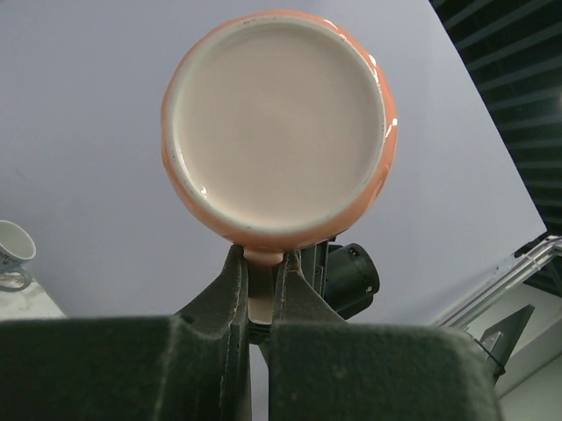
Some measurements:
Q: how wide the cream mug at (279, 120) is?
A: 81 mm
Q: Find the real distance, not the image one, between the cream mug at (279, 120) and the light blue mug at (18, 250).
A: 550 mm
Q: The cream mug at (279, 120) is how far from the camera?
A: 119 mm
